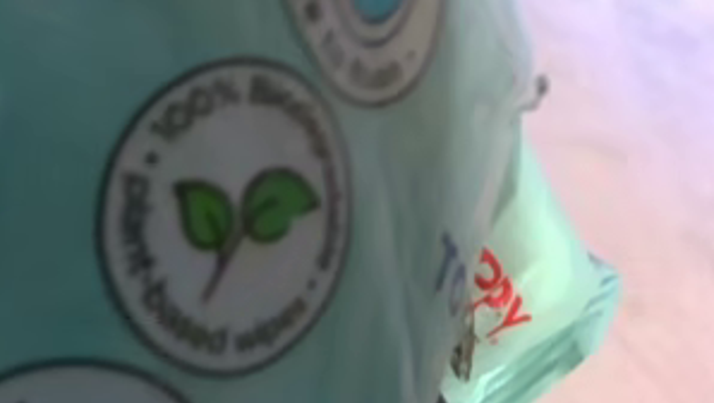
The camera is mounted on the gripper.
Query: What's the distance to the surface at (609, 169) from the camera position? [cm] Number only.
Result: 20.7
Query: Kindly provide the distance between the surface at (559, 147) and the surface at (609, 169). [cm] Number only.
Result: 1.5
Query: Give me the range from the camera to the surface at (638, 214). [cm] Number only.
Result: 22.0
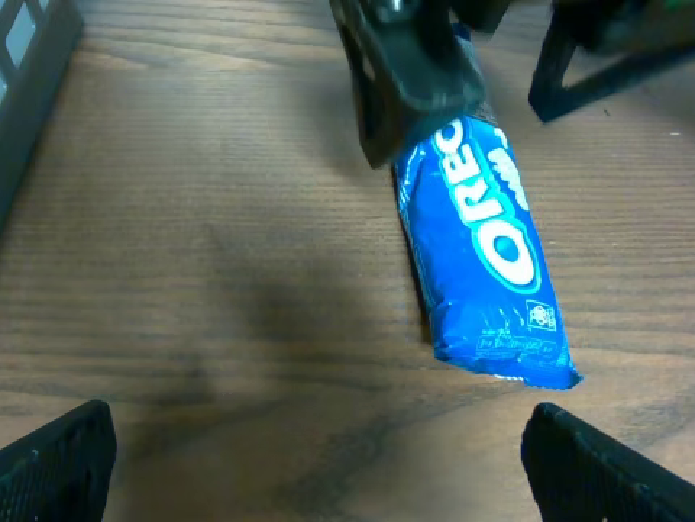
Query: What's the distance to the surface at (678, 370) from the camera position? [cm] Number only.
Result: 20.4
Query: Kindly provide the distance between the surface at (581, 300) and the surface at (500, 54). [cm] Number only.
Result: 16.1
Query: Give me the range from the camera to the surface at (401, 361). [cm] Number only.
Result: 19.0
